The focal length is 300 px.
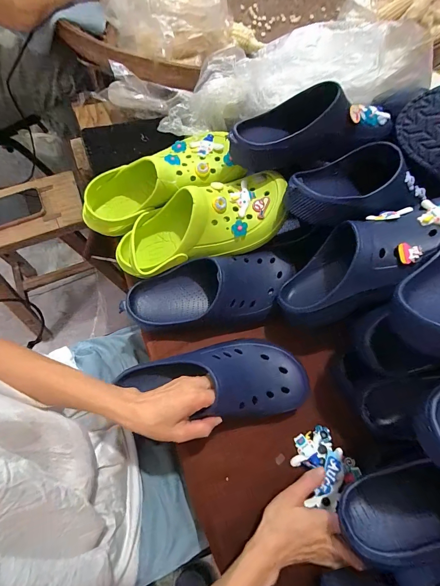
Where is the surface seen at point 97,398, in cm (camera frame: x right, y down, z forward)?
(-14.8, 12.7, 35.6)

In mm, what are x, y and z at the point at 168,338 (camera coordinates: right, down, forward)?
(-84, 74, 477)

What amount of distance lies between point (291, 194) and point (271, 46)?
289 millimetres

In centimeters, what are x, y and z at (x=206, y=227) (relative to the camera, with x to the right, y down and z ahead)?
(-2.0, -9.9, 44.6)

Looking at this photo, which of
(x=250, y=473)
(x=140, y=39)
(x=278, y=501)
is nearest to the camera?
(x=278, y=501)

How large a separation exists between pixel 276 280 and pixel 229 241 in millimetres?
99

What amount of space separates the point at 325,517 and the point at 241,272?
1.121 feet

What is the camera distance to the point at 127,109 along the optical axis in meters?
0.62

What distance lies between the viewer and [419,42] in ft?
1.48

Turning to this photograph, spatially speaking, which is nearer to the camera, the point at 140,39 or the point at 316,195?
the point at 316,195

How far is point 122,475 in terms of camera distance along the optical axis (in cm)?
42.8

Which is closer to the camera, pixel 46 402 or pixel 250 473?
pixel 46 402

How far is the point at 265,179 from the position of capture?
47.4 centimetres

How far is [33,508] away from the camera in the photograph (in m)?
0.24

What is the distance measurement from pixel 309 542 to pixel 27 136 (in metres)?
1.83

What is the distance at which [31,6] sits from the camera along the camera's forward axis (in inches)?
22.85

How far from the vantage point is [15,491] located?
22.2 cm

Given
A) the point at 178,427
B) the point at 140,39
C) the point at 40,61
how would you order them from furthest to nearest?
the point at 40,61 > the point at 140,39 > the point at 178,427

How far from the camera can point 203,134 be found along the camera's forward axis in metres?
0.50

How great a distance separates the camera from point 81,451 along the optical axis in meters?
0.33

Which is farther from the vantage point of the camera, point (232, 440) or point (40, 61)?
point (40, 61)

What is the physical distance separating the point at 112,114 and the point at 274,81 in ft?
1.19

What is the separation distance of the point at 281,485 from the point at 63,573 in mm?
277
